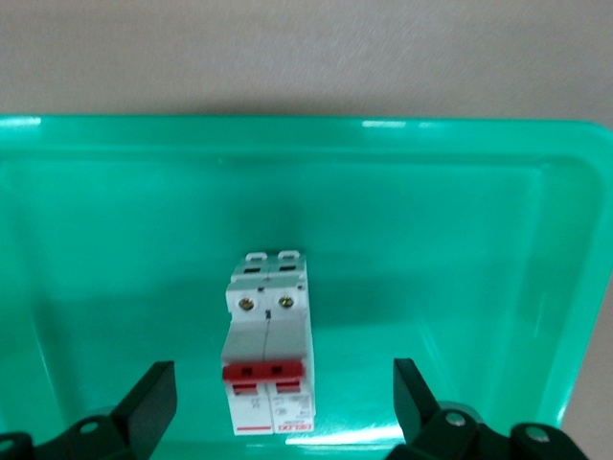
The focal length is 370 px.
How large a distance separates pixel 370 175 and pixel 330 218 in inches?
1.19

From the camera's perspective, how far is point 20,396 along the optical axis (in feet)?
0.713

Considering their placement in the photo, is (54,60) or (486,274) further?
(486,274)

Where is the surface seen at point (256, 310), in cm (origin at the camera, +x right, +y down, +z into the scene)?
(-2.4, 3.6, 16.8)

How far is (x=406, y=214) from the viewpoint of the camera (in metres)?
0.196

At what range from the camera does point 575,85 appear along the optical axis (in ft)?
0.573

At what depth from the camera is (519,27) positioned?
166 mm

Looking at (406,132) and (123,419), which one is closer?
(123,419)

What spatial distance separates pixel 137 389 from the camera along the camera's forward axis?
12.4cm

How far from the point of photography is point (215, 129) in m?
0.155

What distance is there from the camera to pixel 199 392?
0.780ft

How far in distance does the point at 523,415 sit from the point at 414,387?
14.7 cm

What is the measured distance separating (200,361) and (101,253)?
0.287ft

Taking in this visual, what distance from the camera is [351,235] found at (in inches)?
7.87

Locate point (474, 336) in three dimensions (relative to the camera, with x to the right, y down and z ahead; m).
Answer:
(0.101, 0.064, 0.224)

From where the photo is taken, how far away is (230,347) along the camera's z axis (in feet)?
0.512

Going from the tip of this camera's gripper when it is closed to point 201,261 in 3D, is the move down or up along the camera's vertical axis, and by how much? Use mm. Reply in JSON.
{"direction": "up", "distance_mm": 43}

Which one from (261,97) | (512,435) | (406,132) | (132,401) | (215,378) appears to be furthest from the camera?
(215,378)

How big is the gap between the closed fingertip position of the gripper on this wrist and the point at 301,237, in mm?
68

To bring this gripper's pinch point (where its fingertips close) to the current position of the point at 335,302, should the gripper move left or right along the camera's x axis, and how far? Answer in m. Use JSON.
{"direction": "right", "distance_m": 0.026}

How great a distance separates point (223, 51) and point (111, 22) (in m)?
0.051

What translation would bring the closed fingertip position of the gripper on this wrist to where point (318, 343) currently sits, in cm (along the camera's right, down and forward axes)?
(1.7, 0.8, 6.1)

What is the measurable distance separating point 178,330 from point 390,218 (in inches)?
5.51

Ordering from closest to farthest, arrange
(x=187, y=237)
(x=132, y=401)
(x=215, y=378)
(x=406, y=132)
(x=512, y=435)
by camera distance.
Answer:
(x=512, y=435), (x=132, y=401), (x=406, y=132), (x=187, y=237), (x=215, y=378)

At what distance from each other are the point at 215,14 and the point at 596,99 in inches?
7.21

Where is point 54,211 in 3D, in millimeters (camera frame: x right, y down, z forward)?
(-135, -11, 194)
